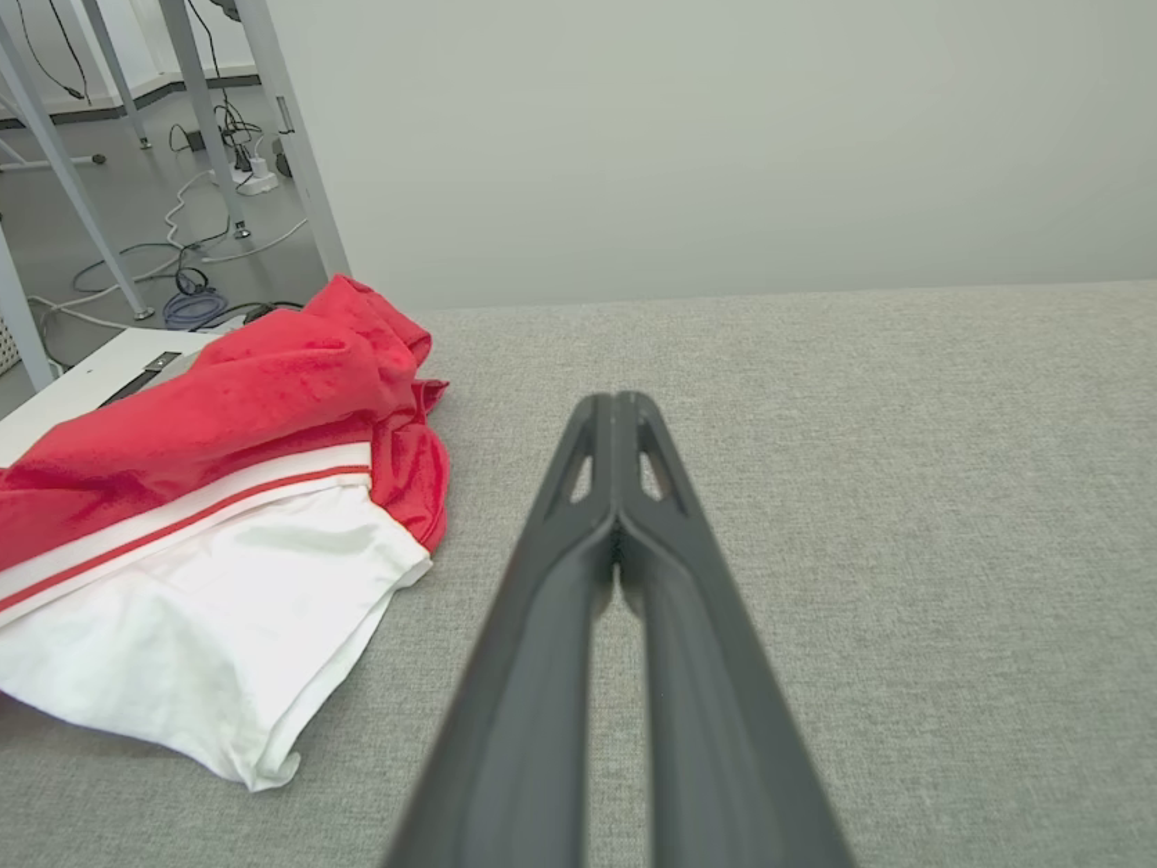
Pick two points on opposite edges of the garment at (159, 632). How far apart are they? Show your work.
Real size ≈ 13.7 cm
Edge pixels: (74, 419), (215, 771)
Size in pixels = √((215 − 74)² + (771 − 419)²) = 379 px
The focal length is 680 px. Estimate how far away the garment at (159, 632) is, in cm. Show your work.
Depth = focal length × real size ÷ size in pixels = 680 × 13.7 ÷ 379 = 24.6 cm
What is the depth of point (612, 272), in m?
0.708
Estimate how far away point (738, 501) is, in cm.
29.5
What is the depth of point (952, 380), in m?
0.352
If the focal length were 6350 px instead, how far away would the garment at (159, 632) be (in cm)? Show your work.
Depth = focal length × real size ÷ size in pixels = 6350 × 13.7 ÷ 379 = 229.5 cm
